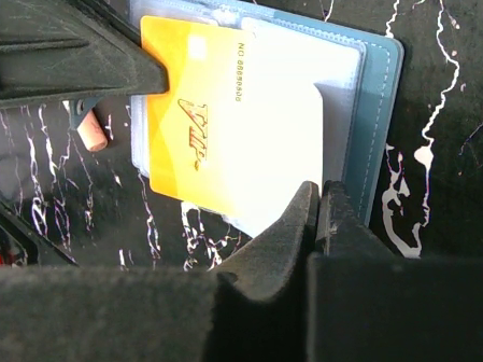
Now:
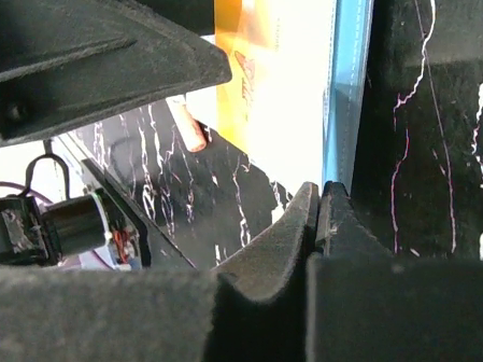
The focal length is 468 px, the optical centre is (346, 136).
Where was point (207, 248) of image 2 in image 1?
[110, 255]
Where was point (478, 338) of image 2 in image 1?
on the gripper
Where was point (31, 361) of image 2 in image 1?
on the gripper
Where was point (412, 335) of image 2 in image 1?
on the gripper
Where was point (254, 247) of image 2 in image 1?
on the gripper
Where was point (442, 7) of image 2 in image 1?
out of view
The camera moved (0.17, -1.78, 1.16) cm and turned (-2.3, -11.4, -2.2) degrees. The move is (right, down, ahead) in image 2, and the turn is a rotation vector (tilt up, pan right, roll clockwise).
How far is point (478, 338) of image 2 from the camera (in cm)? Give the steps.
In image 1: it moves with the camera, so can't triangulate
Depth by eye ~ 3.0 cm
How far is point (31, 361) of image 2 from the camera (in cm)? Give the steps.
In image 1: it moves with the camera, so can't triangulate
Depth by eye ~ 2.9 cm
